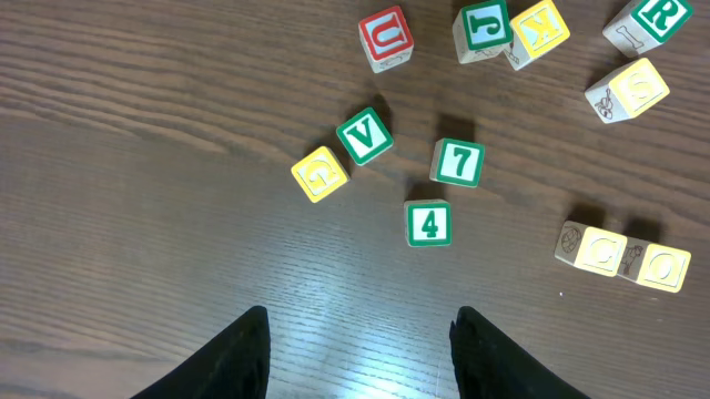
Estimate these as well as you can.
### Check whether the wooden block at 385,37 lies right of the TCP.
Yes.

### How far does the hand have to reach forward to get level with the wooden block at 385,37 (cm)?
Roughly 19.8 centimeters.

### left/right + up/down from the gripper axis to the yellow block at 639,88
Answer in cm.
Right 18.9 centimeters and up 3.4 centimeters.

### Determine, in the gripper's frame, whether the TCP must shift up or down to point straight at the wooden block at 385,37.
Up.

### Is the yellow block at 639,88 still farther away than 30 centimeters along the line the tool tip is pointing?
No.

